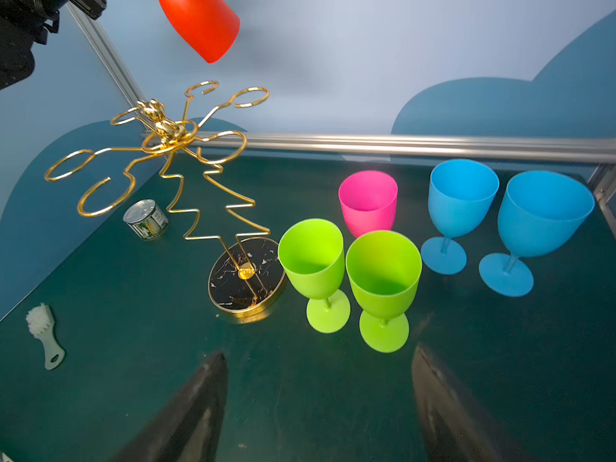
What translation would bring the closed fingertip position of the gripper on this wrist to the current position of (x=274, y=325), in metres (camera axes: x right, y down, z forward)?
(-0.057, 0.105, 0.356)

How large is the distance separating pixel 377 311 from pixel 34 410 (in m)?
0.58

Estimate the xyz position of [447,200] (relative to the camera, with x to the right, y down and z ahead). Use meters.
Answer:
(0.183, -0.038, 0.335)

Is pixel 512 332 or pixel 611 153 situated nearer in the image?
pixel 512 332

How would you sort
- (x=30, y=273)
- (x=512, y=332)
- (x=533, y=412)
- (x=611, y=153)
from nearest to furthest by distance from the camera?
(x=533, y=412) → (x=512, y=332) → (x=611, y=153) → (x=30, y=273)

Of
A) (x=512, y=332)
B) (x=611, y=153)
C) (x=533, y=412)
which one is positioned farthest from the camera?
(x=611, y=153)

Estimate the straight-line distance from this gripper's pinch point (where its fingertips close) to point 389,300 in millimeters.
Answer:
198

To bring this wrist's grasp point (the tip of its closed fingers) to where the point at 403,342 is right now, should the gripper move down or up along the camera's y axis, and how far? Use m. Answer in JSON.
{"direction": "down", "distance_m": 0.108}

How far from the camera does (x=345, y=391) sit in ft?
1.23

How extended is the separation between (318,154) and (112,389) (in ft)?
2.02

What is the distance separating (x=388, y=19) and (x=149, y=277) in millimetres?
686

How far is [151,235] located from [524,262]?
30.58 inches

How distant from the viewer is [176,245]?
0.63m

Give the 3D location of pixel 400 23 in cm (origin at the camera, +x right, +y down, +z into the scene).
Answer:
(17.1, -36.0, 45.1)

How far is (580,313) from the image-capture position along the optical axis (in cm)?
36.5

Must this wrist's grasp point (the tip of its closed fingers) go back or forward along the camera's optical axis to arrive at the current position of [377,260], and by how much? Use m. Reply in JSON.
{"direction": "forward", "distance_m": 0.244}

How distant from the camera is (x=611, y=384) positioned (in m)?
0.32

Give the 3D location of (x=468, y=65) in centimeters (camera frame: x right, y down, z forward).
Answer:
(30.3, -29.3, 46.3)

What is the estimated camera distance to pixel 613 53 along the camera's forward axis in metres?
0.38

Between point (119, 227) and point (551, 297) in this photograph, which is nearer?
point (551, 297)

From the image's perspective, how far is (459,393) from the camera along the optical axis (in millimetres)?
72

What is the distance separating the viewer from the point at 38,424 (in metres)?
0.44

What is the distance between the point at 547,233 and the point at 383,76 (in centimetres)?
40.3

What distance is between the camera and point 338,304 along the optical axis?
450mm

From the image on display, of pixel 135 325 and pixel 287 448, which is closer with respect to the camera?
pixel 287 448

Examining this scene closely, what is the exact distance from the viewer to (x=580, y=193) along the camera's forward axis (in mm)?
302

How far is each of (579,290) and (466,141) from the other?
0.994ft
